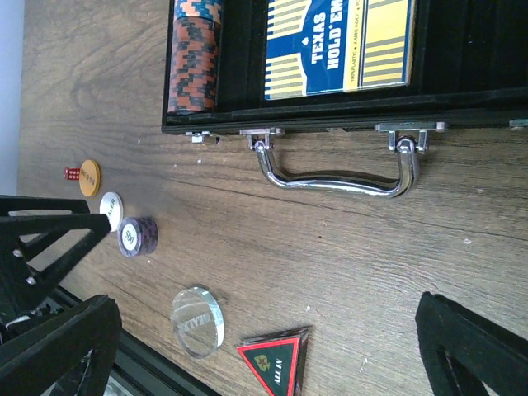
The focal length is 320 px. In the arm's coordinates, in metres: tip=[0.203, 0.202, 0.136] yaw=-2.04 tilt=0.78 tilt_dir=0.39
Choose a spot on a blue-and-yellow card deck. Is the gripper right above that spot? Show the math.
Blue-and-yellow card deck: pixel (338, 40)
Going straight down, the gripper lands at: (390, 261)
Error right in the image ≈ -0.017 m
Error up in the image ≈ 0.128 m
Image right, in the arm's axes = (cos(yaw), sin(yaw)) = (cos(-2.04), sin(-2.04)) = (-0.452, -0.892)
Image up, in the arm's axes = (-sin(yaw), cos(yaw)) = (0.892, -0.452)
Move = error right × image right + error up × image up = -0.017 × (-0.452, -0.892) + 0.128 × (0.892, -0.452) = (0.122, -0.043) m
New position = tip + move = (0.203, 0.202) + (0.122, -0.043) = (0.325, 0.159) m
Distance to move = √(0.122² + (-0.043)²) = 0.129 m
Lined up (within 0.02 m)? 0.129 ≥ 0.02, so no
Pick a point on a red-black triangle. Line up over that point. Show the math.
Red-black triangle: pixel (271, 362)
Going straight down, the gripper lands at: (390, 261)
Error right in the image ≈ -0.082 m
Error up in the image ≈ -0.080 m
Image right, in the arm's axes = (cos(yaw), sin(yaw)) = (cos(-2.04), sin(-2.04)) = (-0.452, -0.892)
Image up, in the arm's axes = (-sin(yaw), cos(yaw)) = (0.892, -0.452)
Move = error right × image right + error up × image up = -0.082 × (-0.452, -0.892) + (-0.080) × (0.892, -0.452) = (-0.034, 0.109) m
New position = tip + move = (0.203, 0.202) + (-0.034, 0.109) = (0.169, 0.311) m
Distance to move = √((-0.034)² + 0.109²) = 0.114 m
Lined up to begin with (within 0.02 m)? 0.114 ≥ 0.02, so no
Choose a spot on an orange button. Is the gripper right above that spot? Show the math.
Orange button: pixel (87, 176)
Going straight down, the gripper lands at: (390, 261)
Error right in the image ≈ -0.371 m
Error up in the image ≈ 0.074 m
Image right, in the arm's axes = (cos(yaw), sin(yaw)) = (cos(-2.04), sin(-2.04)) = (-0.452, -0.892)
Image up, in the arm's axes = (-sin(yaw), cos(yaw)) = (0.892, -0.452)
Move = error right × image right + error up × image up = -0.371 × (-0.452, -0.892) + 0.074 × (0.892, -0.452) = (0.234, 0.297) m
New position = tip + move = (0.203, 0.202) + (0.234, 0.297) = (0.437, 0.499) m
Distance to move = √(0.234² + 0.297²) = 0.378 m
Lined up (within 0.02 m)? 0.378 ≥ 0.02, so no
